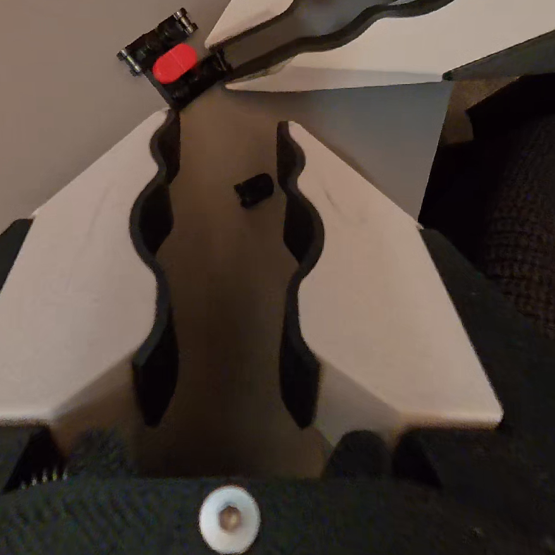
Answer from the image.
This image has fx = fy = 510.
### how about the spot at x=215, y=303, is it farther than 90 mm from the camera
yep

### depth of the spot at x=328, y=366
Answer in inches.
roughly 2.9 in

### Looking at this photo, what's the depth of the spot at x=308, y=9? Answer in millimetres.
roughly 182 mm

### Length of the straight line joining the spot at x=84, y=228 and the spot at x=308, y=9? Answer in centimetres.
roughly 14.2 cm

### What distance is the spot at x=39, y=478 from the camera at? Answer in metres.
roughly 0.065 m

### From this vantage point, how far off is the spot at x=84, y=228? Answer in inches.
roughly 3.6 in

